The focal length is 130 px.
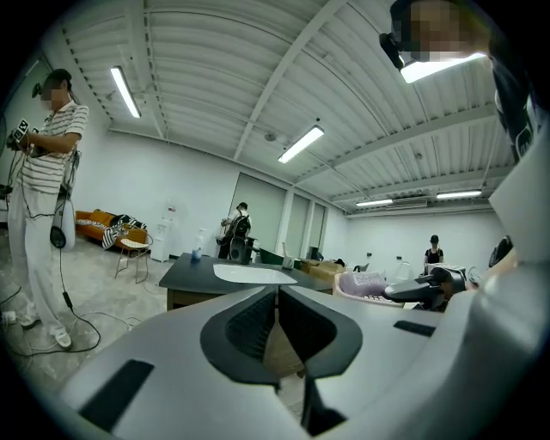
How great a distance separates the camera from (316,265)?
3.293 m

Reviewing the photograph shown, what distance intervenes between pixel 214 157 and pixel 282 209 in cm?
241.5

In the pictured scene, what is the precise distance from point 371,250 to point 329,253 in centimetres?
160.2

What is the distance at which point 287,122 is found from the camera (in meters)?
1.903

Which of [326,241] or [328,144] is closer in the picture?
[328,144]

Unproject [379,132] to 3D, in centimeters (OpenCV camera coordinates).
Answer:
(171.8, -146.1, 152.7)

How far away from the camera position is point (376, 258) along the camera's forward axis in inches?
150.95

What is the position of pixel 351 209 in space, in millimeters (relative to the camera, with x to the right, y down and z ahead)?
(3244, -522, 4962)

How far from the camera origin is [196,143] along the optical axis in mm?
2617

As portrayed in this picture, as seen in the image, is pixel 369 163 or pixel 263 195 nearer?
pixel 369 163

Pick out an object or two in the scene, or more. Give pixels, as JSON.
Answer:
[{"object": "dish", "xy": [364, 285]}]

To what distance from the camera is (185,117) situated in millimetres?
1872

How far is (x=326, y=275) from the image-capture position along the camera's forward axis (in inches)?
105.98

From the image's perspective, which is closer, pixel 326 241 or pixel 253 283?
pixel 253 283

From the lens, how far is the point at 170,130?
2203 millimetres

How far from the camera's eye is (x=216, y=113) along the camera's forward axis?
1.822 m

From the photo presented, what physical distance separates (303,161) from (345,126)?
1.381m

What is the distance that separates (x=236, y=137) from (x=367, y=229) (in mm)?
5266
